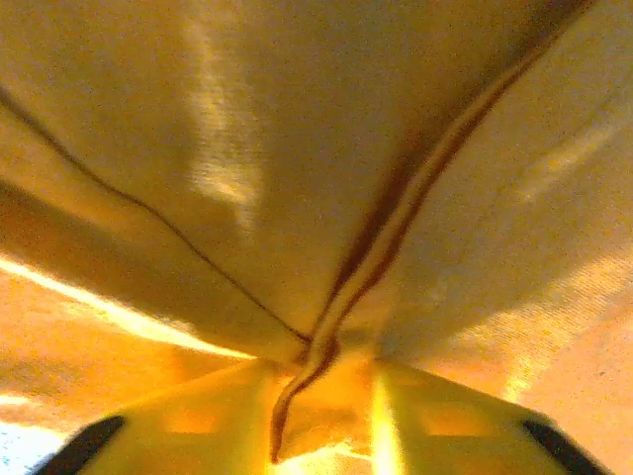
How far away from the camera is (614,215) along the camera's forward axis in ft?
0.279

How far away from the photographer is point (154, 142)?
0.067 meters

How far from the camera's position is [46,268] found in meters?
0.073

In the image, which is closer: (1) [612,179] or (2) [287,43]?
(2) [287,43]

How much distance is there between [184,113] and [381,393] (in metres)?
0.064

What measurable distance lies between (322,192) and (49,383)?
8.1 centimetres

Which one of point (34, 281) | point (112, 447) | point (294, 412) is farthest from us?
point (294, 412)

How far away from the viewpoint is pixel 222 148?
0.068m

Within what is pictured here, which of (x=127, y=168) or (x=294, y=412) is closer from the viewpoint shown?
(x=127, y=168)

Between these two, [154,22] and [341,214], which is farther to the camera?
[341,214]

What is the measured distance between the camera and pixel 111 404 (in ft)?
0.326

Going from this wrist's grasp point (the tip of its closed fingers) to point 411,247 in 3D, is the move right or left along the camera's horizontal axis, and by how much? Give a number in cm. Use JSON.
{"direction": "right", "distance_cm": 1.9}

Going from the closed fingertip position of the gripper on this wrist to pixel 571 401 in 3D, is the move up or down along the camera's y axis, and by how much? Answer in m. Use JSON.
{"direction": "down", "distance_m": 0.021}

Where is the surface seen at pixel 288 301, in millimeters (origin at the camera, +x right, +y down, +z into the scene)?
(-7, 15, 90)

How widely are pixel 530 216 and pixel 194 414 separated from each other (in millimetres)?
82

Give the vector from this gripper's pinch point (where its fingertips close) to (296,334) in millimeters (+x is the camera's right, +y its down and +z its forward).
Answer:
(-6, -10, 2)

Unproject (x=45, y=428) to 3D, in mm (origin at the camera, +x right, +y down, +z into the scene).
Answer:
(-72, 51, 101)

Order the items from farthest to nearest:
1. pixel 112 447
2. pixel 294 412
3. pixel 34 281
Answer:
pixel 294 412 → pixel 34 281 → pixel 112 447

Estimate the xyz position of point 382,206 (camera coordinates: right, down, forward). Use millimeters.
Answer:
(13, -6, 79)

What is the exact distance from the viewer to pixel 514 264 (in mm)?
93

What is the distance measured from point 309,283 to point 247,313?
0.051ft

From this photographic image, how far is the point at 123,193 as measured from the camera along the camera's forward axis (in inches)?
2.84

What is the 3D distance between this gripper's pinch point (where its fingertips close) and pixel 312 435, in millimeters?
28

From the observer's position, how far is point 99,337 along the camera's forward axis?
0.087m

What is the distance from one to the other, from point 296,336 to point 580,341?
0.273 ft

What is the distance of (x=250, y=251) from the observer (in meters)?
0.081

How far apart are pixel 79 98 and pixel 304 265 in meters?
0.052
